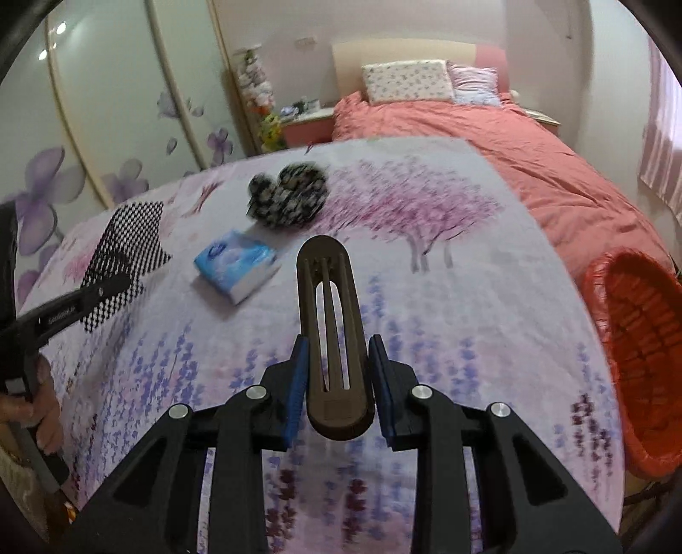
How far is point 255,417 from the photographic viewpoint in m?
0.07

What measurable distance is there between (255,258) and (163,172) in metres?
1.37

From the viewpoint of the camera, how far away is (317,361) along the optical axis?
0.11m

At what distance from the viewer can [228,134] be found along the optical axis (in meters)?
1.70

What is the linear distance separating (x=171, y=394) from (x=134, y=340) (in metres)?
0.09

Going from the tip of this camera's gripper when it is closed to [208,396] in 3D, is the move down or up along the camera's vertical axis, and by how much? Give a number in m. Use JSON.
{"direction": "down", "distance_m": 0.045}

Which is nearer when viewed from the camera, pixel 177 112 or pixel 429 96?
pixel 177 112

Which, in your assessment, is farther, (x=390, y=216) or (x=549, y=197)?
(x=549, y=197)

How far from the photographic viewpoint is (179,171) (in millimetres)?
1226

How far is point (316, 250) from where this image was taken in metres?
0.14

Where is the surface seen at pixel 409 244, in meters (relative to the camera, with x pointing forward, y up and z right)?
(0.219, 0.029, 0.059)

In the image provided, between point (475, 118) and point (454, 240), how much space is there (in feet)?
5.24

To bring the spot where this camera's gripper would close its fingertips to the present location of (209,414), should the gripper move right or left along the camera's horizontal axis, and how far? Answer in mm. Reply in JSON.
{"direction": "left", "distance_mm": 44}

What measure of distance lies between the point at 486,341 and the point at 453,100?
2037mm

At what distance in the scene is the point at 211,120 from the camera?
144.2cm

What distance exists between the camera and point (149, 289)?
0.24 metres

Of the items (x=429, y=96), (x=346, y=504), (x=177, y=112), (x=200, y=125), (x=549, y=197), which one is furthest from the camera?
(x=429, y=96)

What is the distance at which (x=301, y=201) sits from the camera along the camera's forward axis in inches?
9.36

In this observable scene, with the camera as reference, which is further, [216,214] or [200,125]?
[200,125]

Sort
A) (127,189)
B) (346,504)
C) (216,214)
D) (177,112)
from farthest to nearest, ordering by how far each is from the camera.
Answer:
(177,112), (127,189), (216,214), (346,504)

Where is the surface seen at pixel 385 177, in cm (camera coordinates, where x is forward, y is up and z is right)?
(30.4, 12.4, 5.6)

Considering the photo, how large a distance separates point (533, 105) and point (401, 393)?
2.85 meters

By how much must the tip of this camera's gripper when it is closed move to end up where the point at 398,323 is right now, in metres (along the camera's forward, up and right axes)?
(0.042, 0.007, 0.038)

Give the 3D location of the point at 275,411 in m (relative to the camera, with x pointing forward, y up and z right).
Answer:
(0.072, -0.041, -0.020)

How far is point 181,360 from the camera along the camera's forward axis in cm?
17.4

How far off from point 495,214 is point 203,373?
29.9cm

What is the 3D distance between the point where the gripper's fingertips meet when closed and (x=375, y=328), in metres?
0.05
